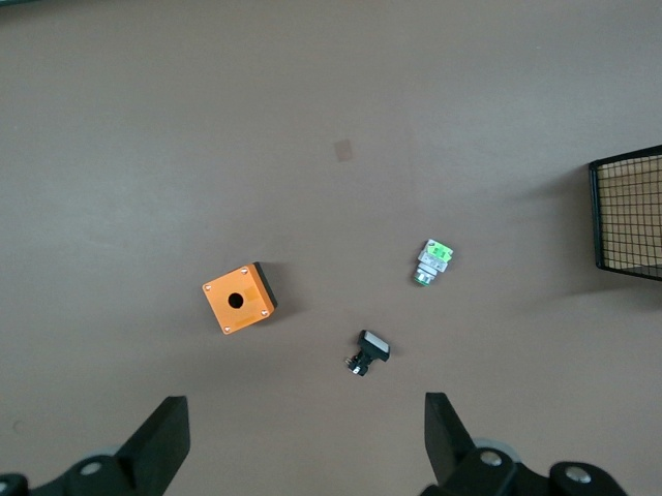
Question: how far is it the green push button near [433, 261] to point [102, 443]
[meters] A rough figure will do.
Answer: I get 0.60 m.

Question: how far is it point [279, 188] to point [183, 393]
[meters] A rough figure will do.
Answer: I get 0.36 m.

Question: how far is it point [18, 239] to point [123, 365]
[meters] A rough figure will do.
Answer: I get 0.26 m.

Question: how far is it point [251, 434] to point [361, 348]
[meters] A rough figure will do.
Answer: I get 0.23 m.

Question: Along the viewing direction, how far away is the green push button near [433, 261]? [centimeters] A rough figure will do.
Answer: 57 cm.

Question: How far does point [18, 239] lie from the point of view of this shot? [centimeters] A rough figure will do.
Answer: 62 cm.

